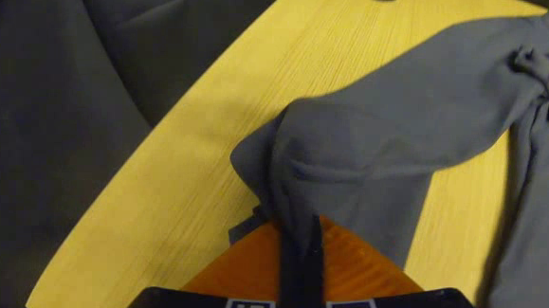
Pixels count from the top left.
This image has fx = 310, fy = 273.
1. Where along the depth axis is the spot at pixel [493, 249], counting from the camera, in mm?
About 172 mm.
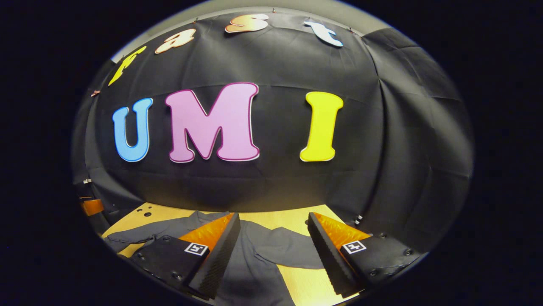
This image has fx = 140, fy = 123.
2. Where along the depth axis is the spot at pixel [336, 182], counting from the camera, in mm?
About 631 mm.
